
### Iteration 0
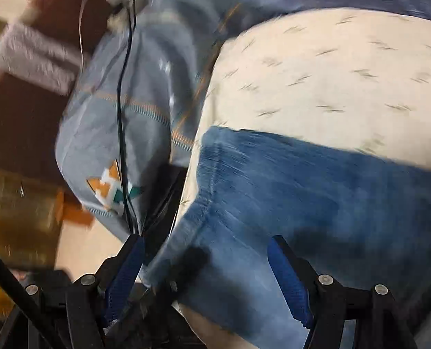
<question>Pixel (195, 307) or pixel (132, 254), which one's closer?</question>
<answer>pixel (132, 254)</answer>

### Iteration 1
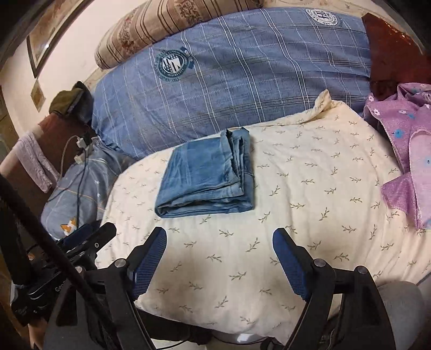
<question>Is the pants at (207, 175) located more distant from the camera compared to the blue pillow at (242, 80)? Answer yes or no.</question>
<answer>no</answer>
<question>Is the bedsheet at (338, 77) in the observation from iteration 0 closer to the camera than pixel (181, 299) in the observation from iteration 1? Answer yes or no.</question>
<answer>yes</answer>
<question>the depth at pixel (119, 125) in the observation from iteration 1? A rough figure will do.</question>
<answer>0.62 m</answer>
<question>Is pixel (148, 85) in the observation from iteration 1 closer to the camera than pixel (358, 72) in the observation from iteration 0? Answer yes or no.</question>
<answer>no</answer>
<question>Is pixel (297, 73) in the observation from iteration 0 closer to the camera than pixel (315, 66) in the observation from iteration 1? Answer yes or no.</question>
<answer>yes</answer>
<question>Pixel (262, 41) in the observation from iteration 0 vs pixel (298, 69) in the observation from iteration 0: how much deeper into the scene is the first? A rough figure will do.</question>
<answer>0.04 m</answer>
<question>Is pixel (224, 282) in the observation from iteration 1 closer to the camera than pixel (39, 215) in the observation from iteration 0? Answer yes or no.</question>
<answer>yes</answer>
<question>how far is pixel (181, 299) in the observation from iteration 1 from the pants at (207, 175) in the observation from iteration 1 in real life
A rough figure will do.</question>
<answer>0.24 m</answer>
